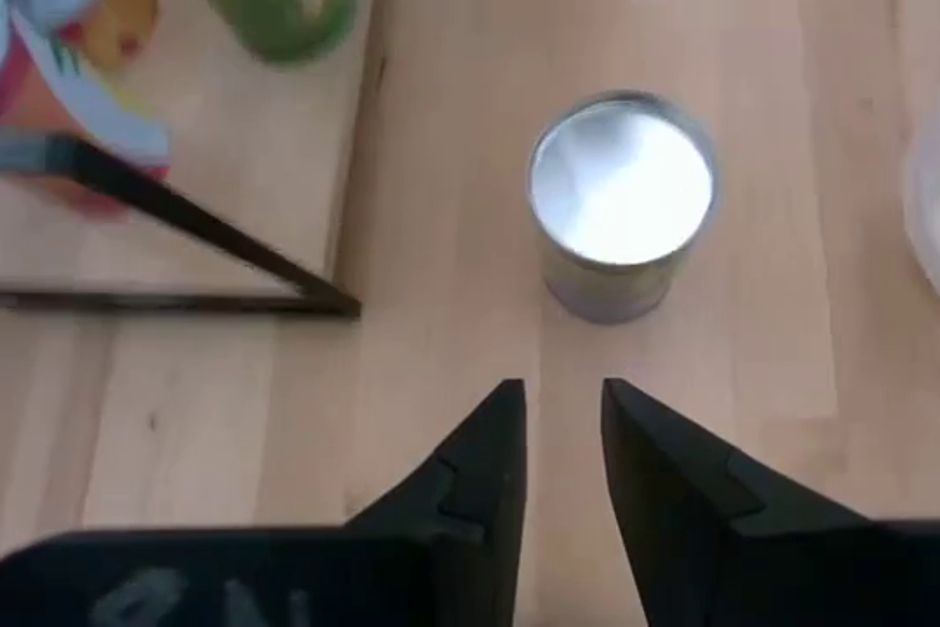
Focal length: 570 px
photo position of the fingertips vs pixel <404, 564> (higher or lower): Higher.
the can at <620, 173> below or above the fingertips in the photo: Above.
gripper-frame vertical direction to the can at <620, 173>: Up.
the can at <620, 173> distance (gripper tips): 11.3 cm.
